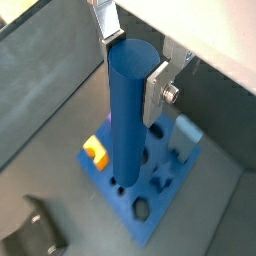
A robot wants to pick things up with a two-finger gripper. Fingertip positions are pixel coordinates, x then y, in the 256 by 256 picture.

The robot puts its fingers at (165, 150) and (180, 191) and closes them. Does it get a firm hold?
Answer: No

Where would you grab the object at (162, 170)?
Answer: [[155, 161], [168, 190]]

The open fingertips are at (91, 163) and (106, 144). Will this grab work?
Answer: Yes

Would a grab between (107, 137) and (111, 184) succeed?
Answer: No

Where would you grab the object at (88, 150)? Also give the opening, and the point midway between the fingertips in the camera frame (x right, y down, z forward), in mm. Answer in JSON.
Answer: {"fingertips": [[92, 161], [105, 145]], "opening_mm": 42, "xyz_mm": [-65, 47, 387]}

